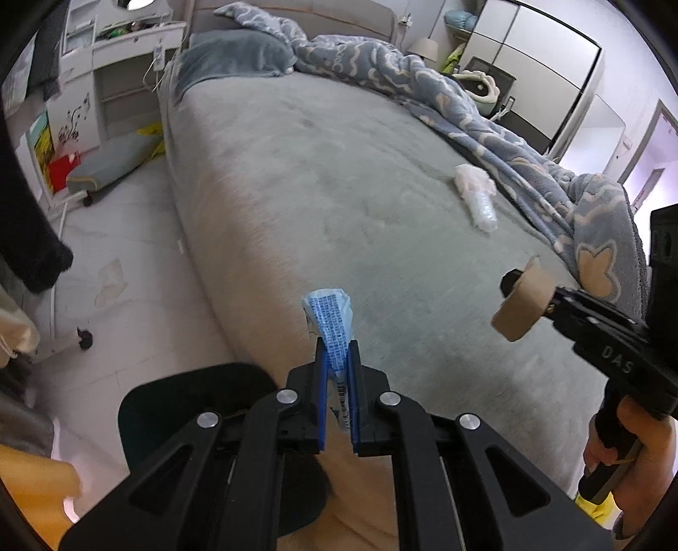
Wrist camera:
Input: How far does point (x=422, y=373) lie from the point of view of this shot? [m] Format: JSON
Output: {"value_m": 0.17}
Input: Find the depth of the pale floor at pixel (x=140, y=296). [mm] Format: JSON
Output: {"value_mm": 556}
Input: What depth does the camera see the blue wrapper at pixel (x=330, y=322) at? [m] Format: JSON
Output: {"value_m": 0.11}
